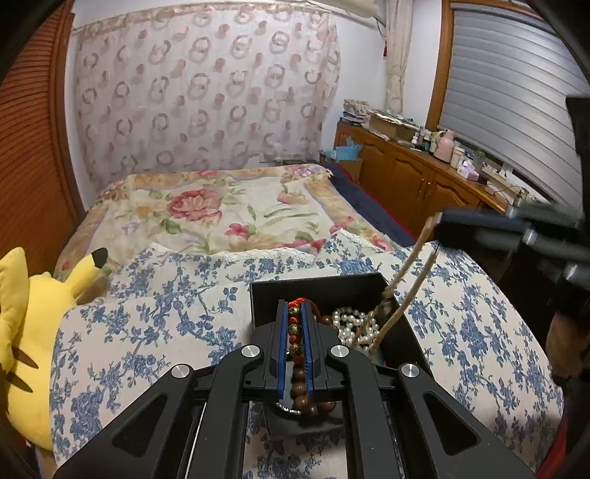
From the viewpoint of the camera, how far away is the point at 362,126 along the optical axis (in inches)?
67.89

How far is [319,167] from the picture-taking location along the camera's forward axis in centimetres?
133.9

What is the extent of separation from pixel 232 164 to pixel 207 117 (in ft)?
1.633

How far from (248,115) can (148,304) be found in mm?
1853

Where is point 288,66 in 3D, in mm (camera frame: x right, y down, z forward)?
(-56, -1532, 1418)

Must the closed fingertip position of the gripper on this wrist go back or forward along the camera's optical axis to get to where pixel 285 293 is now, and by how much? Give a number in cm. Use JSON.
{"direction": "forward", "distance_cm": 7.0}

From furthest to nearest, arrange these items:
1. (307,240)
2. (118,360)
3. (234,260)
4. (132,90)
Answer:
(132,90)
(307,240)
(234,260)
(118,360)

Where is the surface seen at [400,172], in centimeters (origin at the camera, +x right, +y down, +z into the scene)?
(75.4, -56.2, 142.5)

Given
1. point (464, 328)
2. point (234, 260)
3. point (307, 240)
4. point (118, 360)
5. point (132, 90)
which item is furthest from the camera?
point (132, 90)

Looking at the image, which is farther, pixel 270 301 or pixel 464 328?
pixel 464 328

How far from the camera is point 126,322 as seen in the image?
0.192 m

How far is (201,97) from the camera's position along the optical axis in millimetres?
1366

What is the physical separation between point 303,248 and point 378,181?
4.074ft

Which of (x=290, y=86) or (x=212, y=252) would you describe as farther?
(x=290, y=86)

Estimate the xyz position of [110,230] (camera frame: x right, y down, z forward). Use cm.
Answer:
(-70.7, -7.7, 65.3)

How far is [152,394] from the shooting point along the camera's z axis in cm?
5.1

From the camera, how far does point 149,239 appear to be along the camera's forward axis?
2.267 feet

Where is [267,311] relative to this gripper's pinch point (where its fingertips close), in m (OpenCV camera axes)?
(-0.025, 0.022, 0.073)

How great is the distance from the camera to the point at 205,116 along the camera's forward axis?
58.26 inches

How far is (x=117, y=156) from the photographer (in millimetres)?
1320

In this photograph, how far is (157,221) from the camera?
0.778 metres

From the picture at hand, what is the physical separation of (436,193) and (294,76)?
57.19 inches

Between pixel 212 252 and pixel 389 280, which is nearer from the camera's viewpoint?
pixel 389 280

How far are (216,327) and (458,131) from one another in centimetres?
200.9

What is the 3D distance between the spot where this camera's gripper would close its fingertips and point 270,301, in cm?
7.4

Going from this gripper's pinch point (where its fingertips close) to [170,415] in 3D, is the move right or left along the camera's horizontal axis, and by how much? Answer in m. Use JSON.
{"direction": "left", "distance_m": 0.035}

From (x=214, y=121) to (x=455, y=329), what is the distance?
6.385 feet
